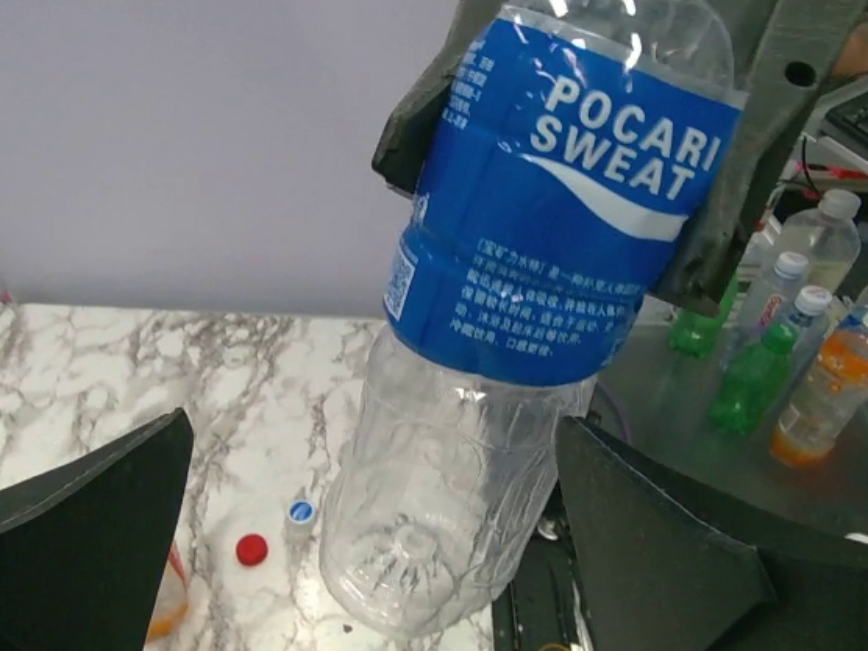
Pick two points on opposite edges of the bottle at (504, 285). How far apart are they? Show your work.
Actual size ≈ 5.6 cm
Edge pixels: (401, 241), (624, 337)
Size in pixels = √((624 − 401)² + (337 − 241)²) = 243 px
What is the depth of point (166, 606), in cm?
54.9
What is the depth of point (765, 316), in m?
0.759
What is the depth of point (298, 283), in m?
0.935
